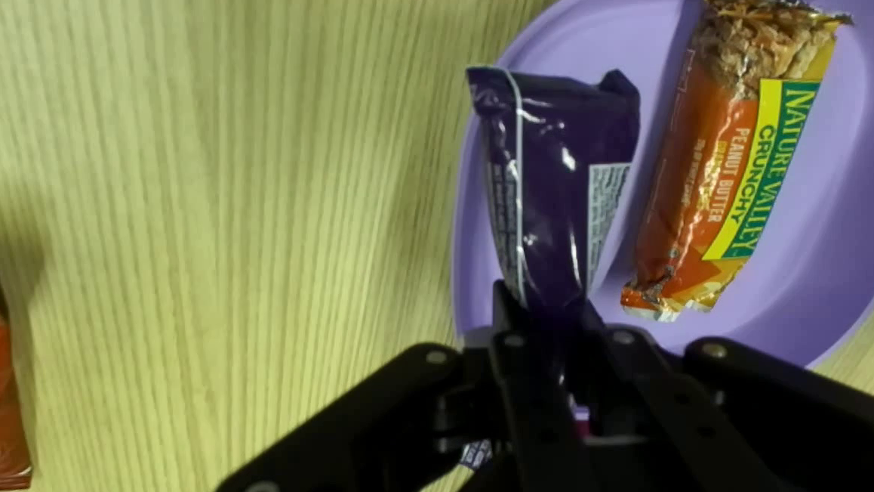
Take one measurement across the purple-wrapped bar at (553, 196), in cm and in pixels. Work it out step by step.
Physical size ~ 5.4 cm
Opposite edges: (553, 76), (553, 310)
Size in pixels = 310 - 76 = 234 px
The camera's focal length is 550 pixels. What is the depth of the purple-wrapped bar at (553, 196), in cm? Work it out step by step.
Depth = focal length * physical size / size in pixels = 550 * 5.4 / 234 = 12.7 cm
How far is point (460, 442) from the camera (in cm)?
12.6
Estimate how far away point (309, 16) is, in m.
0.182
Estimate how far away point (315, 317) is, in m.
0.245
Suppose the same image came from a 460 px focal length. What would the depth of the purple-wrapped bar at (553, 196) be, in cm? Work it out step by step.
Depth = focal length * physical size / size in pixels = 460 * 5.4 / 234 = 10.6 cm
